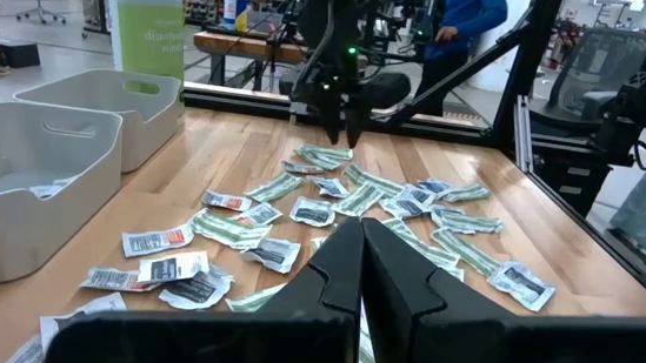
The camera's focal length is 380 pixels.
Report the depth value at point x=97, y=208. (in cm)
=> 39.1
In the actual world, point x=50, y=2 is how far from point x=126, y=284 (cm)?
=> 585.0
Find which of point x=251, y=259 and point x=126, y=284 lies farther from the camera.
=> point x=251, y=259
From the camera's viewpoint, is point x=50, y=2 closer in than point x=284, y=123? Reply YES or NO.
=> NO
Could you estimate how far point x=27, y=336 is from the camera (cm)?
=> 25.9
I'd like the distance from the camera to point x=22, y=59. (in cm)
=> 350.8
